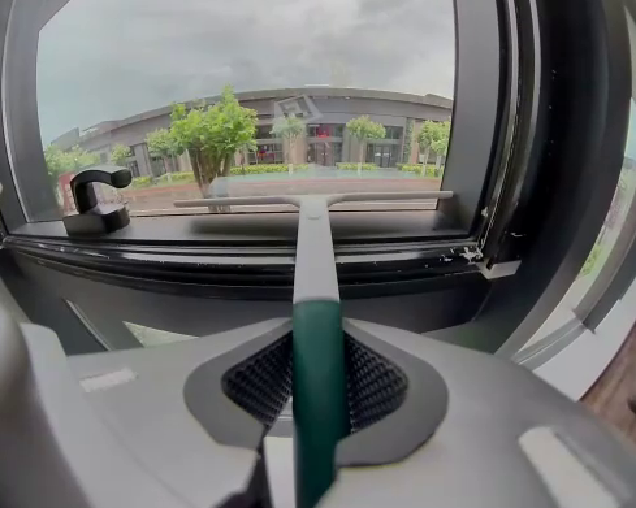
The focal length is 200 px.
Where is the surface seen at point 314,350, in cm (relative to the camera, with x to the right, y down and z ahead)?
(-0.2, 4.5, 8.9)

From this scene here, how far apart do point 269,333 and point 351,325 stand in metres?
0.038

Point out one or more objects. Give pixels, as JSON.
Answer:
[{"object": "squeegee", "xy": [314, 233]}, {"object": "window glass", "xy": [251, 50]}]

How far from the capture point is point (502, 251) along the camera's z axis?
121mm

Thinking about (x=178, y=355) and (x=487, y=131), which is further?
(x=487, y=131)

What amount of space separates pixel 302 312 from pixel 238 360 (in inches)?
1.41

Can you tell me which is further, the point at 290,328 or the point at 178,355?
the point at 290,328

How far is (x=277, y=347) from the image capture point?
0.287 ft

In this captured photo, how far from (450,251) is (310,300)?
115mm

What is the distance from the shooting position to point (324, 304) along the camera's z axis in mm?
94

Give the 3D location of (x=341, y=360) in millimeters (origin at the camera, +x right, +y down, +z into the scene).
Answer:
(11, 50, 88)

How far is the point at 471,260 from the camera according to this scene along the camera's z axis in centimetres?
13.3

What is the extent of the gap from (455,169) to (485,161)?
1.43 inches

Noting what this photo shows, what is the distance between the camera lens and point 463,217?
146 millimetres

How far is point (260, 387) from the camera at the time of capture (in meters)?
0.078

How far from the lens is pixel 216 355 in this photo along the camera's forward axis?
6.8 cm

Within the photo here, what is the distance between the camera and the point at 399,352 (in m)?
0.069
